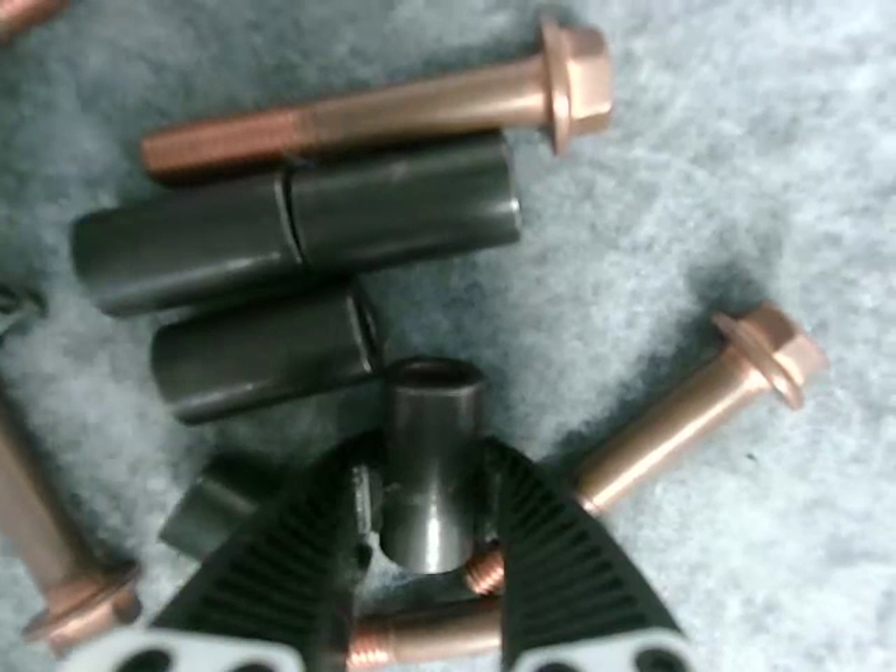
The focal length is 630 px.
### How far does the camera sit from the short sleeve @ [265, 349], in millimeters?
It's 98 millimeters away.

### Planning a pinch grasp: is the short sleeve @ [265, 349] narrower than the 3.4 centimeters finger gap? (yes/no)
Yes

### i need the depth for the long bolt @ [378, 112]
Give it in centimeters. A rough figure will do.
The camera is 9 centimeters from the long bolt @ [378, 112].

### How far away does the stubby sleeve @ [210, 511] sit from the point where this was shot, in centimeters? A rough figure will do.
11 centimeters, roughly.

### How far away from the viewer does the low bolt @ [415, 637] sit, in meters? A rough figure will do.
I'd say 0.12 meters.

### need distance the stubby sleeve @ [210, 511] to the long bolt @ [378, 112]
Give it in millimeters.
They're about 72 millimeters apart.

